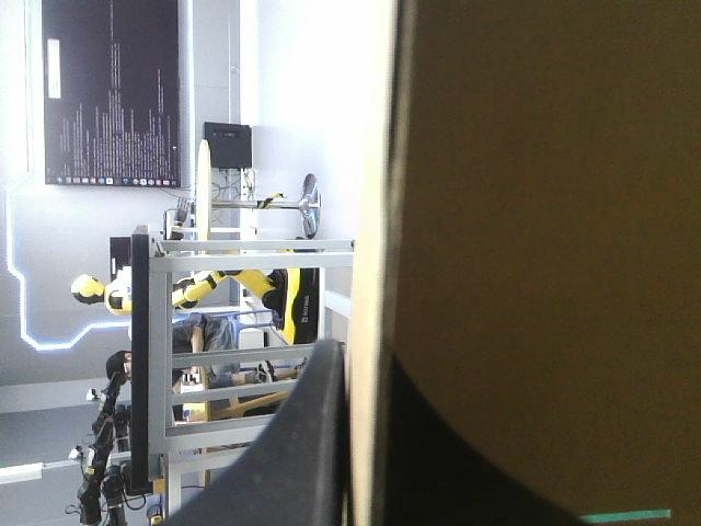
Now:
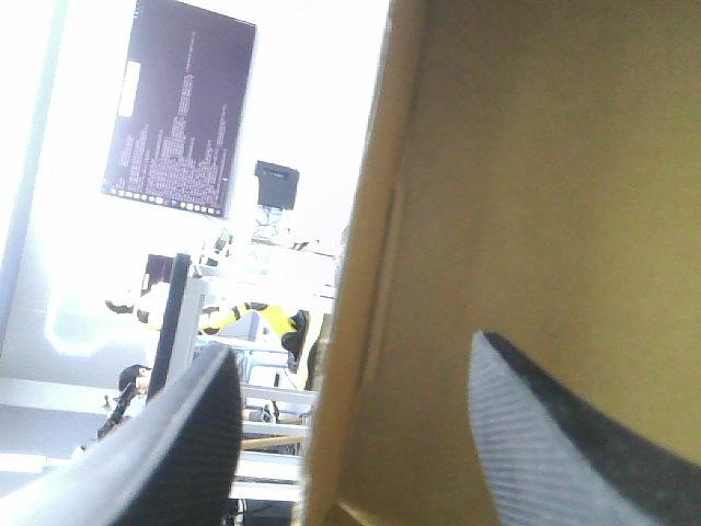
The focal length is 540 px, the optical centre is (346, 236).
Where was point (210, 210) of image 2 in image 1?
[165, 182]
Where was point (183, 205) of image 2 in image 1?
[136, 182]
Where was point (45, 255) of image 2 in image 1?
[1, 258]
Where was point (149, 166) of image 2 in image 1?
[92, 147]
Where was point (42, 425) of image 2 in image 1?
[36, 427]
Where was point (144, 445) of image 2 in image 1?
on the gripper
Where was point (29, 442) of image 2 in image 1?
[26, 445]
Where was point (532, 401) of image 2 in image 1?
on the gripper
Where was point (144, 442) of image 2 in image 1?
on the gripper
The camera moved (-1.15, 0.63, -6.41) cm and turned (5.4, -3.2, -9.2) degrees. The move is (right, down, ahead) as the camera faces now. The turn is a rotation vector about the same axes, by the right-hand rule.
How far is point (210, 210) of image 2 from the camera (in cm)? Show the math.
In image 1: (165, 182)
Lens distortion: small
Corrected for the turn = (165, 182) rotated by (-5.4, 3.2, 9.2) degrees = (206, 208)
Parallax in x = 206 - 210 = -4 px, too small to triangulate
Estimated depth ≈ 361.1 cm
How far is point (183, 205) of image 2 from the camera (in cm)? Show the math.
In image 1: (136, 182)
Lens distortion: small
Corrected for the turn = (136, 182) rotated by (-5.4, 3.2, 9.2) degrees = (178, 204)
Parallax in x = 178 - 183 = -5 px, too small to triangulate
Estimated depth ≈ 357.5 cm
